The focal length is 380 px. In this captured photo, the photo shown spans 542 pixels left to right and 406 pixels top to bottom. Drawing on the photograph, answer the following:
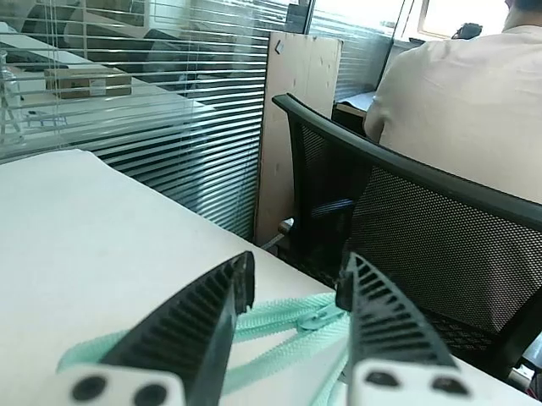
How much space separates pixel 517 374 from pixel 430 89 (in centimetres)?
49.6

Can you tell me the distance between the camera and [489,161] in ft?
2.160

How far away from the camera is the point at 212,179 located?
45.24 inches

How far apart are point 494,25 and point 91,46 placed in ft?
5.711

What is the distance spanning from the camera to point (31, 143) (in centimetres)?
67.7

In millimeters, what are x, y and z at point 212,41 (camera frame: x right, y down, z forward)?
(-162, -397, 935)

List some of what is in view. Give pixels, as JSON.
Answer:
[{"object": "upright wooden board", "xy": [278, 127]}, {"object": "mesh-backed chair", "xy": [423, 244]}]

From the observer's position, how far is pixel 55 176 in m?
0.619

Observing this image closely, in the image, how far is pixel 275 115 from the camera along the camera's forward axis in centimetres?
117.7

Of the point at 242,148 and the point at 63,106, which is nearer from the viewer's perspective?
the point at 63,106

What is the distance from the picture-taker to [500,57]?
66.6cm

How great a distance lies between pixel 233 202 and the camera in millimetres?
1285

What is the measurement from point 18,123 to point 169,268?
0.409 metres

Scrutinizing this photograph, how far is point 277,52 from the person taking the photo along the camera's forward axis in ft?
3.581

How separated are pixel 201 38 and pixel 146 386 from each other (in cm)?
94.6

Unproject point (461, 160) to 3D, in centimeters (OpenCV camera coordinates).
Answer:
(32.1, -7.6, 67.8)

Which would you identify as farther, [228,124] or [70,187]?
[228,124]
